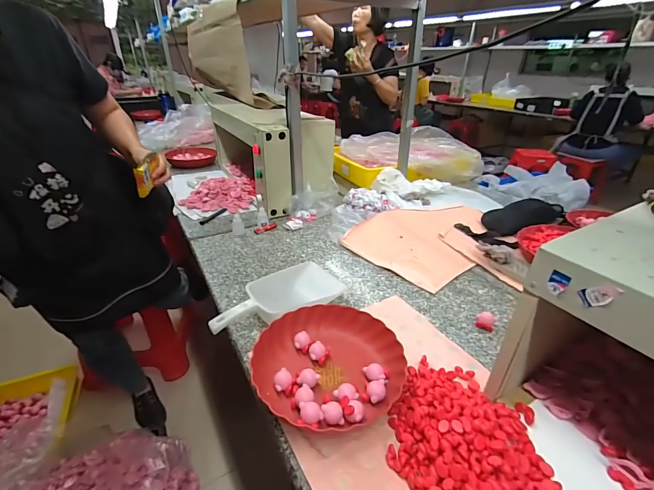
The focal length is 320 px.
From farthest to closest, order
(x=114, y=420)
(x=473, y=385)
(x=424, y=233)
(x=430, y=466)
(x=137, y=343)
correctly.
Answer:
(x=137, y=343)
(x=114, y=420)
(x=424, y=233)
(x=473, y=385)
(x=430, y=466)

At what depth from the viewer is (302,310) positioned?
625 mm

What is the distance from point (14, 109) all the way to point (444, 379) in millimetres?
882

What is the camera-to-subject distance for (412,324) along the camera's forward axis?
2.183 feet

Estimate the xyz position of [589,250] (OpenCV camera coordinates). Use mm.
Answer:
(299, 6, 370)

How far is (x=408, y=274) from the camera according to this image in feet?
2.64

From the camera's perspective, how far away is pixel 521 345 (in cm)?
44.8

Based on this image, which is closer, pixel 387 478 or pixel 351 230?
pixel 387 478

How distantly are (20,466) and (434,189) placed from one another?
61.28 inches

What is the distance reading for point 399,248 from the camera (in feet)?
2.94

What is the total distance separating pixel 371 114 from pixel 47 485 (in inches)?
82.12

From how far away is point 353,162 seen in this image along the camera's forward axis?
1.35 metres

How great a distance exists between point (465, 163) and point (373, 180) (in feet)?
1.54

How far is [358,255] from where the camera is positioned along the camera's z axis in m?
0.89

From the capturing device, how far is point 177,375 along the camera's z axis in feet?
4.43

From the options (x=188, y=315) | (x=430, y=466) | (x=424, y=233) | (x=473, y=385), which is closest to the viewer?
(x=430, y=466)

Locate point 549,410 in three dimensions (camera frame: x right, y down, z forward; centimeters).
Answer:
(32.7, 24.3, 47.7)

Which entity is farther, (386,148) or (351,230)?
(386,148)

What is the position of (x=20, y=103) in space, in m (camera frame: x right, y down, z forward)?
(-0.560, -0.258, 0.593)

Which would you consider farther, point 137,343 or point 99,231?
point 137,343

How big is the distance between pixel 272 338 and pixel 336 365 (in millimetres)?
121

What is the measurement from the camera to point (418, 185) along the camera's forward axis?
1.27 m

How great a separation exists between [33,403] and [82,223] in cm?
103.5
